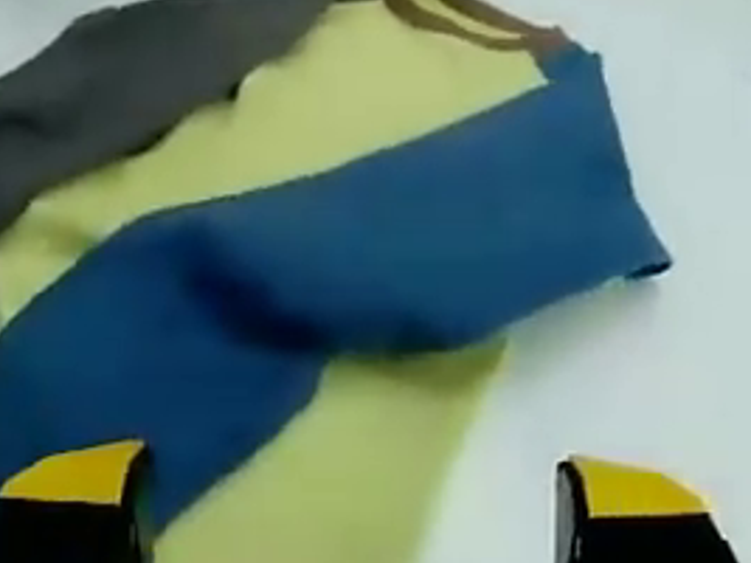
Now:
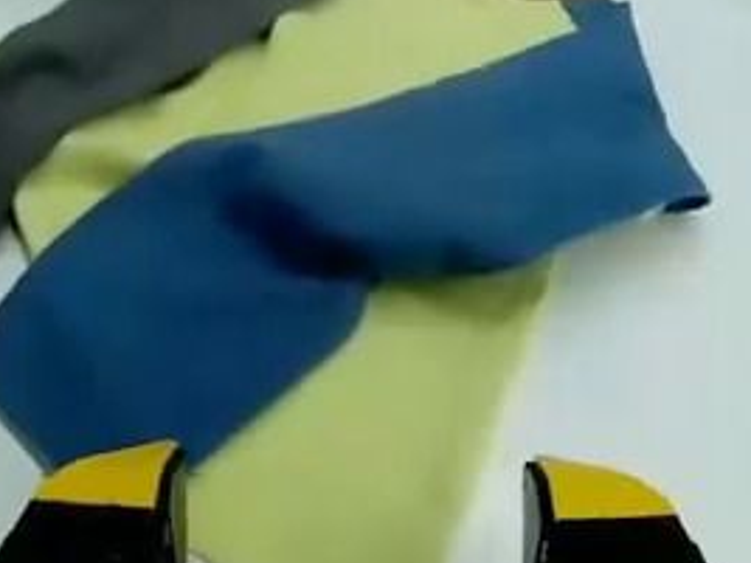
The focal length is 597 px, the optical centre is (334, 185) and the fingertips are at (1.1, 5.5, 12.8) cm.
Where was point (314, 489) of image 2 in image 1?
[269, 555]
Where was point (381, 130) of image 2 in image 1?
[344, 198]
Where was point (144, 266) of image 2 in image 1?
[110, 333]
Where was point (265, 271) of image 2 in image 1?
[225, 343]
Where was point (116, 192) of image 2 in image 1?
[81, 263]
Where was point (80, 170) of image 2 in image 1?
[46, 237]
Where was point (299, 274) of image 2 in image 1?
[258, 347]
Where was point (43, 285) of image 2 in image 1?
[13, 353]
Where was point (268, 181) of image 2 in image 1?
[230, 254]
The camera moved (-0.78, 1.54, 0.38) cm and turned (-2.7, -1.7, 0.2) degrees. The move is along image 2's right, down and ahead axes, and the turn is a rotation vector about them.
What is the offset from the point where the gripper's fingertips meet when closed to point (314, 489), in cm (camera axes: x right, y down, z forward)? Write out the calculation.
Match in image 1: (269, 555)
Lens distortion: too large to triangulate
Estimated depth ~ 13.8 cm
Right of the camera ~ -0.5 cm
Down from the camera ~ 7.8 cm
From the fingertips = (right, down, depth) - fingertips = (-0.5, 7.8, 13.8) - (1.1, 5.5, 12.8) = (-1.6, 2.3, 1.0) cm
Between the fingers? no
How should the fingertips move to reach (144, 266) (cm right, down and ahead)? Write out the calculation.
Match in image 1: (110, 333)
Lens distortion: too large to triangulate
Estimated depth ~ 18.1 cm
Right of the camera ~ -6.0 cm
Down from the camera ~ 2.6 cm
From the fingertips = (right, down, depth) - fingertips = (-6.0, 2.6, 18.1) - (1.1, 5.5, 12.8) = (-7.1, -2.9, 5.3) cm
Between the fingers? no
